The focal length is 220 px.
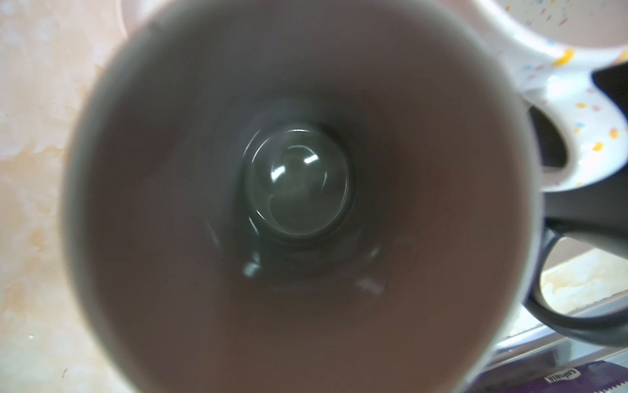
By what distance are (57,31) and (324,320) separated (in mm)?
218

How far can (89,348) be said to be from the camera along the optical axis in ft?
0.544

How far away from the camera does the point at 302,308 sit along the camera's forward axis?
0.094 metres

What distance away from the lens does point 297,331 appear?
0.083m

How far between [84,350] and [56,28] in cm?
20.9

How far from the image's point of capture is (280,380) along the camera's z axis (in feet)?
0.200

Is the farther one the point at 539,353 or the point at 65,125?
the point at 539,353

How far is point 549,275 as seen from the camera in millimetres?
167

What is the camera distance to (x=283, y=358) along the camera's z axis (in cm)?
6.9

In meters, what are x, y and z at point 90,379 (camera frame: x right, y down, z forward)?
(-0.170, 0.135, 0.169)

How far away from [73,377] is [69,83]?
201 millimetres

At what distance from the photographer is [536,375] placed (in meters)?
0.179

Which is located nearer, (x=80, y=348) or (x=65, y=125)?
(x=65, y=125)

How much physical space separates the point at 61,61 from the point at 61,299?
15.3 centimetres

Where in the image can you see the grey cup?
(299,190)

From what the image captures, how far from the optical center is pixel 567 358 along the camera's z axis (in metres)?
0.182

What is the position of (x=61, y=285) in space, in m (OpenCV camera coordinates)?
(-0.179, 0.062, 0.158)

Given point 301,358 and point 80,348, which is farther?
point 80,348
